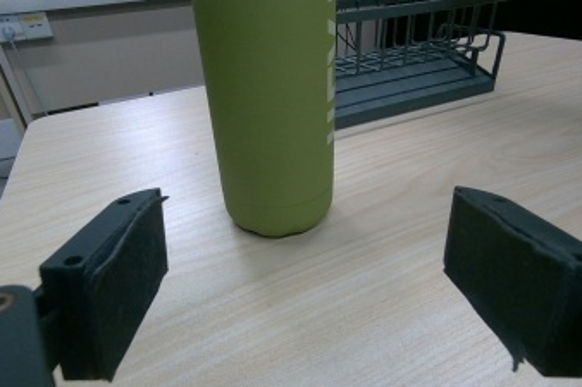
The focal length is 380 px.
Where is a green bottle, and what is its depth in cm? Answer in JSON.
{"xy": [262, 12], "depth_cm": 16.1}
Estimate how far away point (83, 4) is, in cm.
132.5
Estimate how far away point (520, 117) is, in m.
0.36
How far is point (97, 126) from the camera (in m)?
0.42
